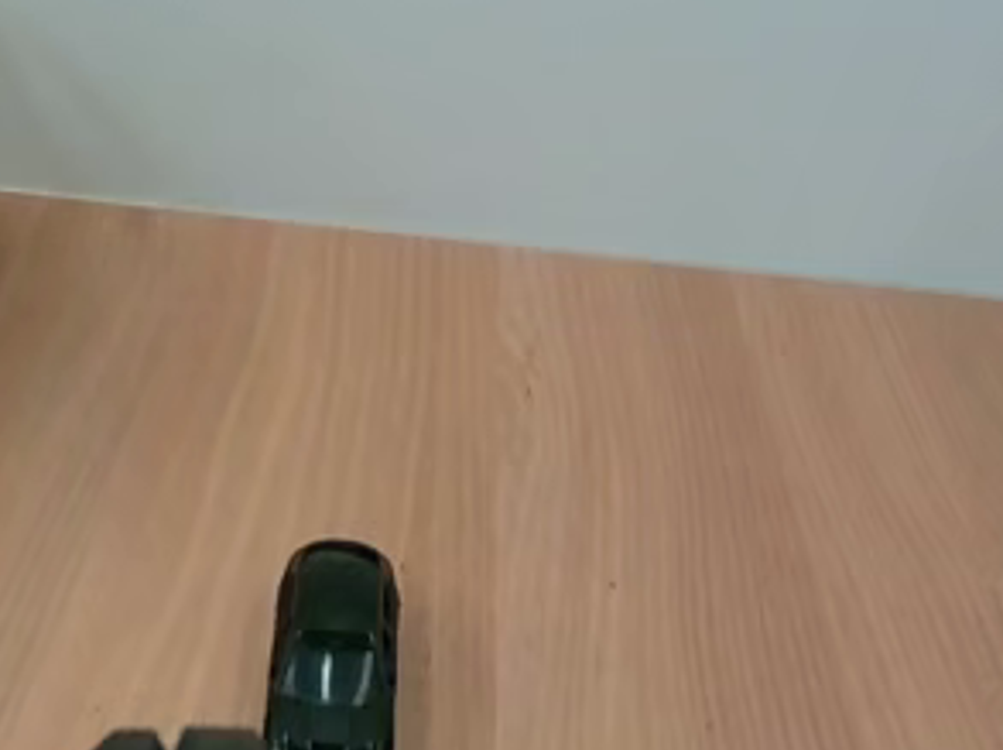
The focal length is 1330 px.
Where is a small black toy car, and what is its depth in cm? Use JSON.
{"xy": [333, 659], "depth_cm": 28.0}
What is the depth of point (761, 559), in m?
0.35
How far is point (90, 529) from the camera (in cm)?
34.1
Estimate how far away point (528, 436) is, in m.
0.39
